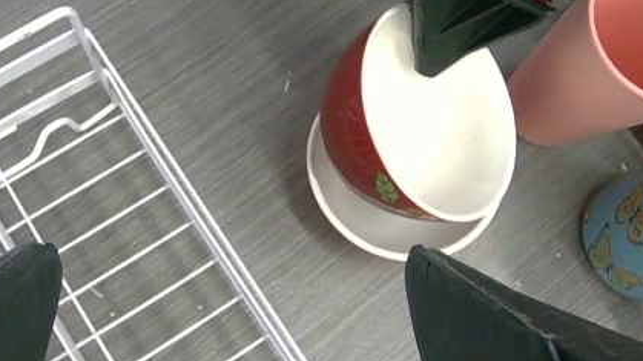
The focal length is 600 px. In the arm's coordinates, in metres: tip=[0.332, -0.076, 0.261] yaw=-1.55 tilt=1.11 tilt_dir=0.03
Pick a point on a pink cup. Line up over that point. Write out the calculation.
Pink cup: pixel (640, 49)
Spot straight below the gripper: (235, 302)
Gap right in the picture ≈ 0.238 m
Gap up in the picture ≈ 0.142 m
Picture right, in the arm's axes = (cos(yaw), sin(yaw)) = (cos(-1.55), sin(-1.55)) = (0.021, -1.000)
Picture up, in the arm's axes = (-sin(yaw), cos(yaw)) = (1.000, 0.021)
Move = gap right × picture right + gap up × picture up = 0.238 × (0.021, -1.000) + 0.142 × (1.000, 0.021) = (0.147, -0.235) m
New position = tip + move = (0.332, -0.076) + (0.147, -0.235) = (0.479, -0.311) m
Length of the move = √(0.147² + (-0.235)²) = 0.277 m
Lined up already (within 0.02 m)? 0.277 ≥ 0.02, so no
